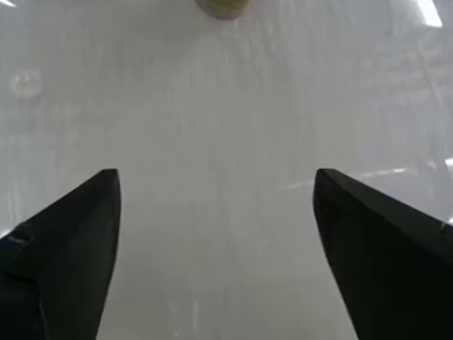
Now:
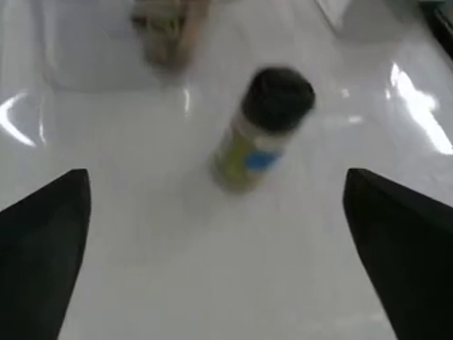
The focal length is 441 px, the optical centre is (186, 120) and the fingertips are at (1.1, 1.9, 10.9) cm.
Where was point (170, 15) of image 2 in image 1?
out of view
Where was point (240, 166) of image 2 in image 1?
out of view
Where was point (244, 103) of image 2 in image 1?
out of view
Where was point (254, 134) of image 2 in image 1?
out of view
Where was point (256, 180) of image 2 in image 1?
[243, 3]
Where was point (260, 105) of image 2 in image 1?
out of view
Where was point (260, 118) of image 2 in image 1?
out of view
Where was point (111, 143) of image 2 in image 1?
out of view
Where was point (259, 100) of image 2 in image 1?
out of view
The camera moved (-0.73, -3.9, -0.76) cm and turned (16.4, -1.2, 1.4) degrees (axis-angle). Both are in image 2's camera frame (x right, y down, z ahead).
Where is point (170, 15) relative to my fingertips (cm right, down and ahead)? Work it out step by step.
Match in image 1: out of view, so can't triangulate
Depth by eye ~ 35.0 cm
Right of the camera = (x - centre x) * depth / focal length = (170 - 186) * 35.0 / 441 = -1.3 cm
Down from the camera = (y - centre y) * depth / focal length = (15 - 120) * 35.0 / 441 = -8.3 cm
From the fingertips = (right, down, depth) - fingertips = (-1.3, -8.3, 35.0) - (1.1, 1.9, 10.9) = (-2.4, -10.2, 24.1) cm
Between the fingers? no
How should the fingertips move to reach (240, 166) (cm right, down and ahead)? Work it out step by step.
Match in image 1: out of view, so can't triangulate
Depth by eye ~ 32.4 cm
Right of the camera = (x - centre x) * depth / focal length = (240 - 186) * 32.4 / 441 = 4.0 cm
Down from the camera = (y - centre y) * depth / focal length = (166 - 120) * 32.4 / 441 = 3.4 cm
From the fingertips = (right, down, depth) - fingertips = (4.0, 3.4, 32.4) - (1.1, 1.9, 10.9) = (2.9, 1.5, 21.5) cm
Between the fingers? no
